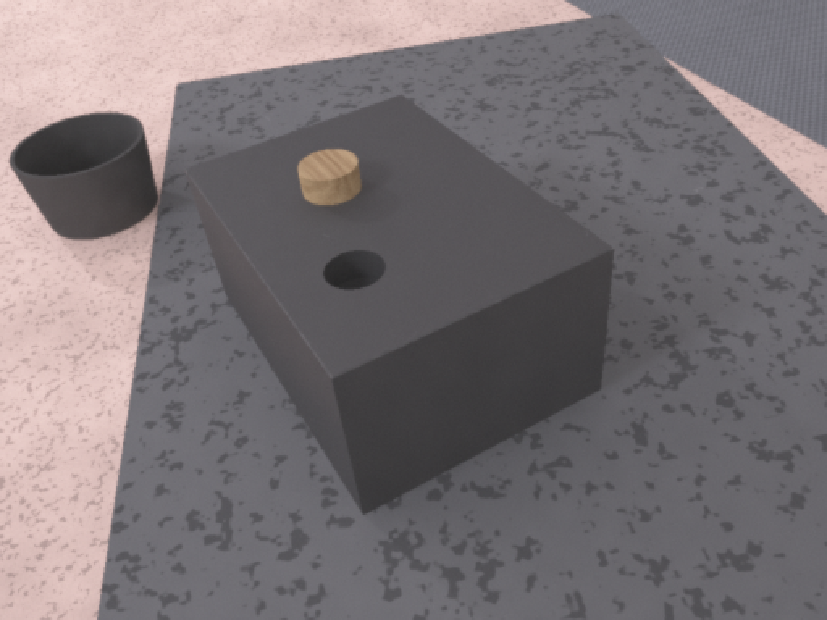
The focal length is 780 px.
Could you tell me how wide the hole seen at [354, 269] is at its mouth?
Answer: 2.1 cm
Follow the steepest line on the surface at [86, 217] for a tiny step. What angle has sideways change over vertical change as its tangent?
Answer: 7°
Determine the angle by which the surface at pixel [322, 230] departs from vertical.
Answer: 90°
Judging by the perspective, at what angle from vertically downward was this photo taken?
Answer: 49°
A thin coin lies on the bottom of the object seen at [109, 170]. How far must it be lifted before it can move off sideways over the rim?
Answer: 3.6 cm
